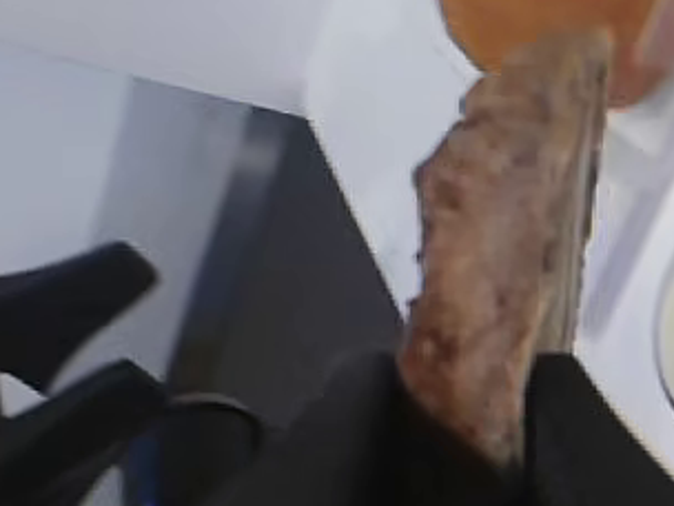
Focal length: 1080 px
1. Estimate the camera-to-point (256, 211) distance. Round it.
~35 in
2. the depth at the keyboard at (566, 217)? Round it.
I can't tell, because I don't see any keyboard.
